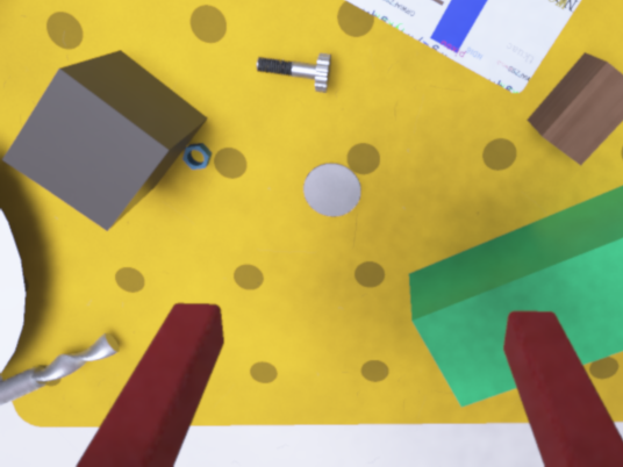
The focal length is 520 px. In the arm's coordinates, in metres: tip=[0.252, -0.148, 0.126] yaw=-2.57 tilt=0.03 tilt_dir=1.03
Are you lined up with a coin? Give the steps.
Coin: at (333, 189)
Where the gripper would land: (374, 177)
Offset right in the image ~ -0.018 m
Offset up in the image ~ -0.005 m
Image right, in the arm's axes = (cos(yaw), sin(yaw)) = (cos(-2.57), sin(-2.57)) = (-0.841, -0.541)
Image up, in the arm's axes = (-sin(yaw), cos(yaw)) = (0.541, -0.841)
Move = offset right * image right + offset up * image up = -0.018 * (-0.841, -0.541) + (-0.005) * (0.541, -0.841) = (0.012, 0.014) m
Target = tip + move = (0.252, -0.148) + (0.012, 0.014) = (0.264, -0.134) m
Distance to move = sqrt(0.012**2 + 0.014**2) = 0.018 m
Lined up (within 0.02 m)? 0.018 < 0.02, so yes
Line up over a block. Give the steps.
Block: at (586, 107)
Where the gripper would land: (374, 177)
Offset right in the image ~ 0.073 m
Offset up in the image ~ 0.038 m
Image right, in the arm's axes = (cos(yaw), sin(yaw)) = (cos(-2.57), sin(-2.57)) = (-0.841, -0.541)
Image up, in the arm's axes = (-sin(yaw), cos(yaw)) = (0.541, -0.841)
Move = offset right * image right + offset up * image up = 0.073 * (-0.841, -0.541) + 0.038 * (0.541, -0.841) = (-0.041, -0.071) m
Target = tip + move = (0.252, -0.148) + (-0.041, -0.071) = (0.211, -0.219) m
Distance to move = sqrt((-0.041)**2 + (-0.071)**2) = 0.082 m
Lined up to begin with (within 0.02 m)? 0.082 >= 0.02, so no
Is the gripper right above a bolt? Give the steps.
Bolt: at (300, 70)
Where the gripper would land: (374, 177)
Offset right in the image ~ -0.029 m
Offset up in the image ~ 0.046 m
Image right, in the arm's axes = (cos(yaw), sin(yaw)) = (cos(-2.57), sin(-2.57)) = (-0.841, -0.541)
Image up, in the arm's axes = (-sin(yaw), cos(yaw)) = (0.541, -0.841)
Move = offset right * image right + offset up * image up = -0.029 * (-0.841, -0.541) + 0.046 * (0.541, -0.841) = (0.049, -0.023) m
Target = tip + move = (0.252, -0.148) + (0.049, -0.023) = (0.301, -0.171) m
Distance to move = sqrt(0.049**2 + (-0.023)**2) = 0.054 m
Lined up (within 0.02 m)? 0.054 >= 0.02, so no
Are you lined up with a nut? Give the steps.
Nut: at (192, 160)
Where the gripper would land: (374, 177)
Offset right in the image ~ -0.076 m
Offset up in the image ~ 0.005 m
Image right, in the arm's axes = (cos(yaw), sin(yaw)) = (cos(-2.57), sin(-2.57)) = (-0.841, -0.541)
Image up, in the arm's axes = (-sin(yaw), cos(yaw)) = (0.541, -0.841)
Move = offset right * image right + offset up * image up = -0.076 * (-0.841, -0.541) + 0.005 * (0.541, -0.841) = (0.067, 0.037) m
Target = tip + move = (0.252, -0.148) + (0.067, 0.037) = (0.319, -0.111) m
Distance to move = sqrt(0.067**2 + 0.037**2) = 0.077 m
Lined up (within 0.02 m)? 0.077 >= 0.02, so no
